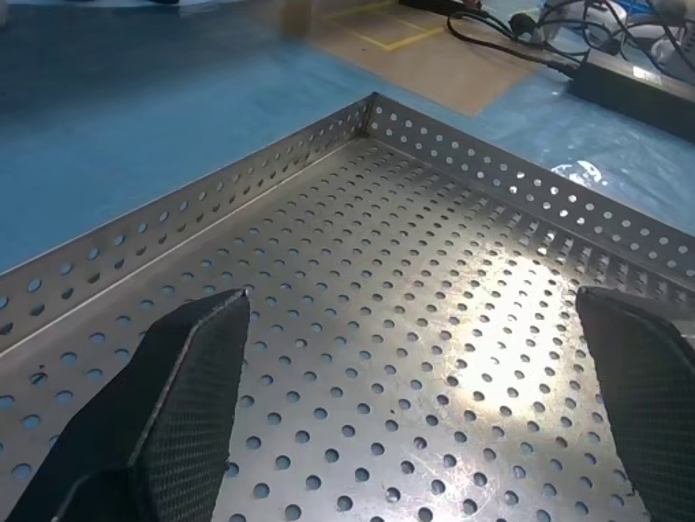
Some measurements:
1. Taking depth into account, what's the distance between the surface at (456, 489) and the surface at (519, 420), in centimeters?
about 5.7 cm
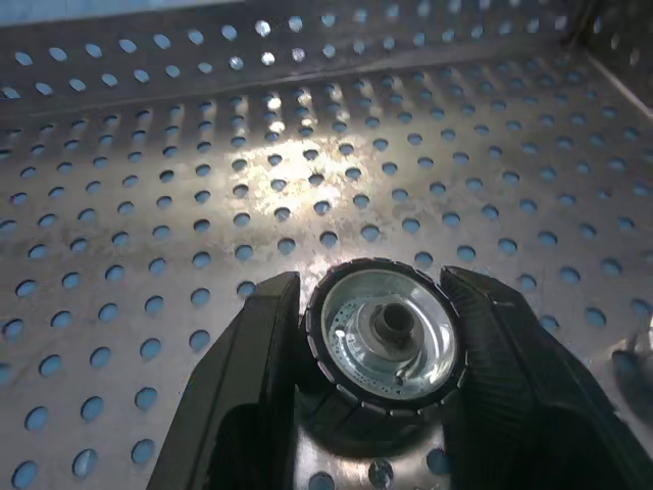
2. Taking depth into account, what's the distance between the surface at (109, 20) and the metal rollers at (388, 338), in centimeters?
about 18.3 cm
